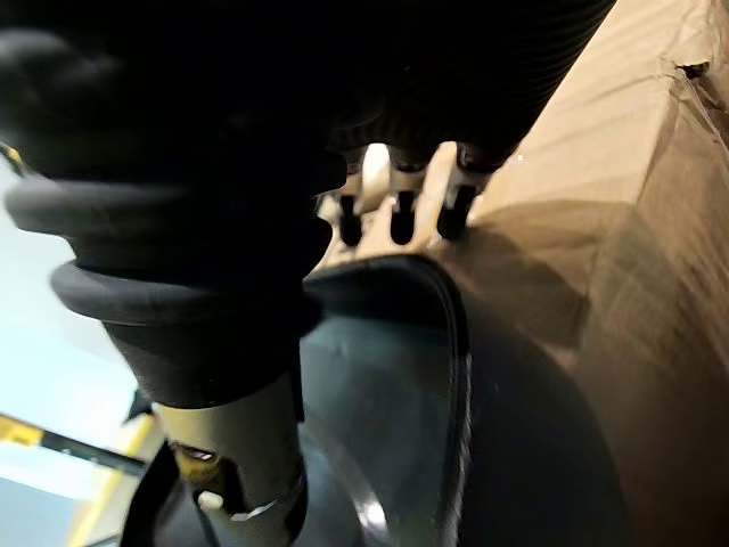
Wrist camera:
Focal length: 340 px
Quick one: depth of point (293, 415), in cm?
8.1 centimetres
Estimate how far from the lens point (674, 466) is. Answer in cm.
7.5 centimetres
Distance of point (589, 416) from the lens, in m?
0.084 metres
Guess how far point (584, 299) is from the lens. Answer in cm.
10.0 centimetres
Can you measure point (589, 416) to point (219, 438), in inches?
3.4 inches
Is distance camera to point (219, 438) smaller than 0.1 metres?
yes
